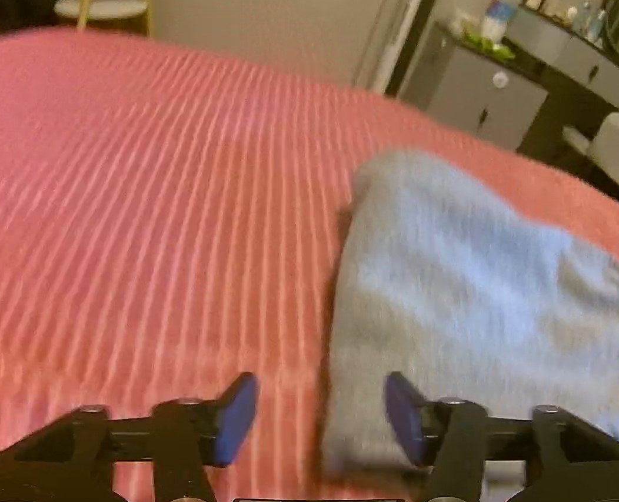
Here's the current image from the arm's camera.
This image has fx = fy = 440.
(1) Need to know how much deeper the surface at (601, 305) is than the surface at (552, 490). [m] Use a full sentence.
Solution: From the viewpoint, the surface at (601, 305) is farther than the surface at (552, 490) by approximately 0.256 m.
(2) Tell me the distance between the camera and the grey dresser at (477, 94). [m] Use a full sentence.
Solution: The grey dresser at (477, 94) lies at roughly 1.412 m from the camera.
(3) What distance is the point at (103, 4) from the camera at (m)? Use a full sentence.
Solution: Measured from the camera, the point at (103, 4) is 1.471 m away.
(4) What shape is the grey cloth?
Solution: It is roughly rectangular with a rounded, uneven top edge.
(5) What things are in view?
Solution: A folded cloth on a striped cover, two gripper fingers, and furniture with items on top in the background.
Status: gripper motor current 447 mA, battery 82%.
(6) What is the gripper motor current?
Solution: 447 mA
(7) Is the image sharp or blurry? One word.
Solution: Blurry
(8) Find which of the pink ribbed bedspread at (109, 193) and the surface at (531, 185) lies farther from the camera. Use a full sentence.
Solution: Looking at the pink ribbed bedspread at (109, 193) and the surface at (531, 185), the one further back is the surface at (531, 185).
